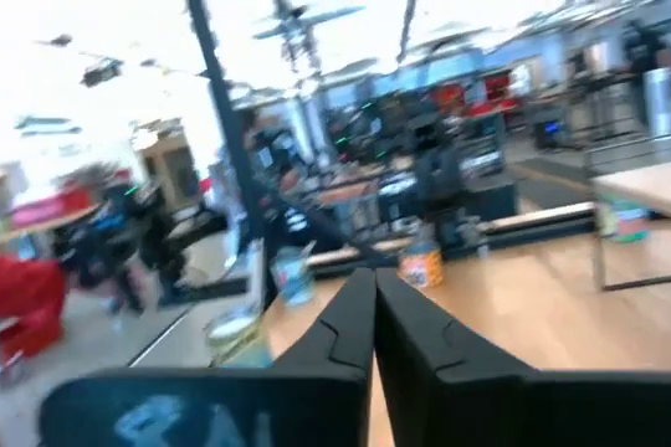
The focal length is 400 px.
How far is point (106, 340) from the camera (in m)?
3.176
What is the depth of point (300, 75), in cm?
383.0
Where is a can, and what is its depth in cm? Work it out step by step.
Position in the image: (235, 339)
Endpoints: (207, 346), (265, 334)
Size in the image = √((265 − 207)² + (346 − 334)²) = 59 px
True size ≈ 6.3 cm
Distance = focal length × true size ÷ size in the image = 400 × 6.3 ÷ 59 = 42.7 cm
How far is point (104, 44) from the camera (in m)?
3.701
